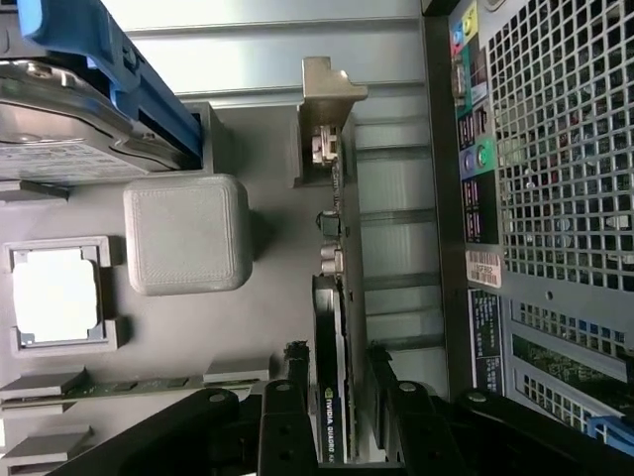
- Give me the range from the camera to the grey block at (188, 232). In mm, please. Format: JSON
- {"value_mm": 93}
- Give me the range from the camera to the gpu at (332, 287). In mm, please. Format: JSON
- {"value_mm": 163}
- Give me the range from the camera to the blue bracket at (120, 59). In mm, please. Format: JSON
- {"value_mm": 98}
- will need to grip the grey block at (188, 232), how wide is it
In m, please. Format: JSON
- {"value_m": 0.029}
